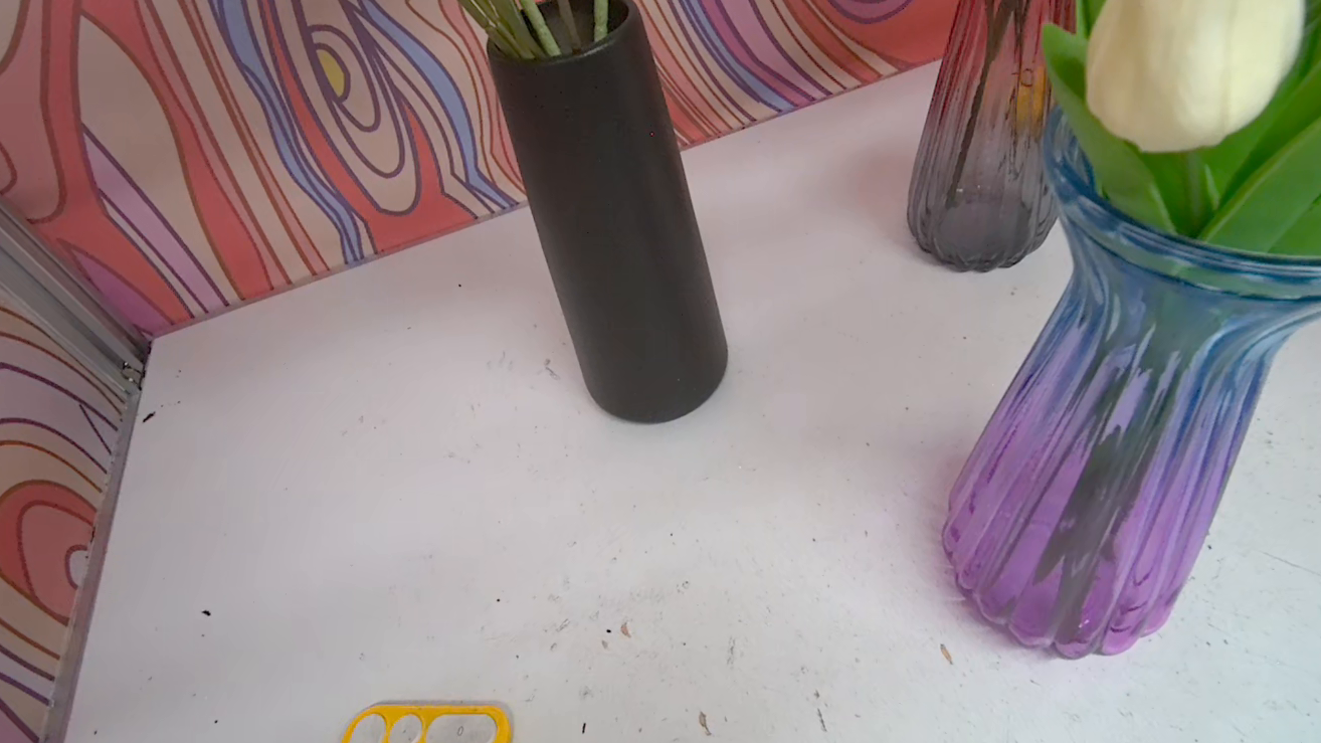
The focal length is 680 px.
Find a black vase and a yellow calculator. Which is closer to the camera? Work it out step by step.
Black vase: pixel (585, 113), depth: about 29.7 cm
Yellow calculator: pixel (404, 741), depth: about 33.2 cm
Comparison: 29.7 < 33.2
Answer: black vase
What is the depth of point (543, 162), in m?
0.313
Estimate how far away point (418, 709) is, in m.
0.342
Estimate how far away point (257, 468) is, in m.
0.462
